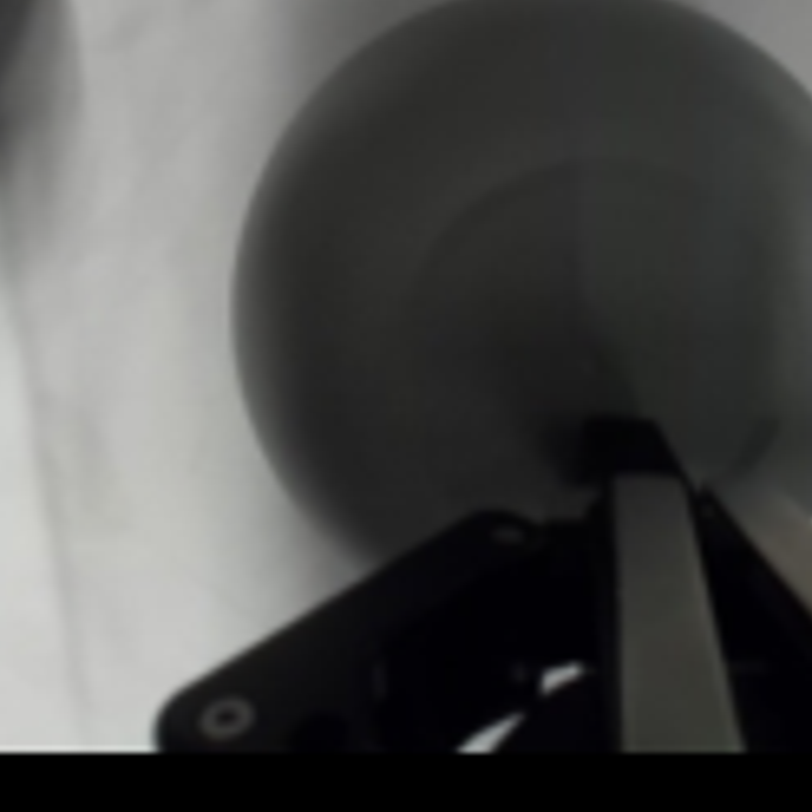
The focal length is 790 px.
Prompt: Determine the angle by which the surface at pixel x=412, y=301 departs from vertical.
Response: approx. 73 deg

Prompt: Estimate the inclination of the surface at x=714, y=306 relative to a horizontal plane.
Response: approx. 12 deg

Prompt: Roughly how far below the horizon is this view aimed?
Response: approx. 75 deg

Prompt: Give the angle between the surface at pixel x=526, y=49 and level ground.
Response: approx. 44 deg

